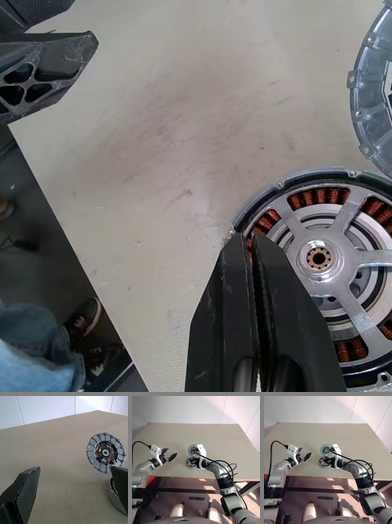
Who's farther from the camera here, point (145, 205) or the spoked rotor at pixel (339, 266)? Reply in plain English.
Point (145, 205), I'd say.
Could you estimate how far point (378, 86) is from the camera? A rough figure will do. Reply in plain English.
About 12 centimetres.
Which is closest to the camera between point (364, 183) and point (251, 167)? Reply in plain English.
I'd say point (364, 183).
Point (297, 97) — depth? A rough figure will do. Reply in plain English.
About 20 centimetres.
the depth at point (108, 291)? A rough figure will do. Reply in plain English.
19 centimetres from the camera.
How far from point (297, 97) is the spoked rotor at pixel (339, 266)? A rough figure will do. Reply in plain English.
Estimated: 13 centimetres.
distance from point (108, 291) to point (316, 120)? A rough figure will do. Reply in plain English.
Looks like 16 centimetres.
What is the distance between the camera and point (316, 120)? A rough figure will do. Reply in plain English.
Close to 18 centimetres.
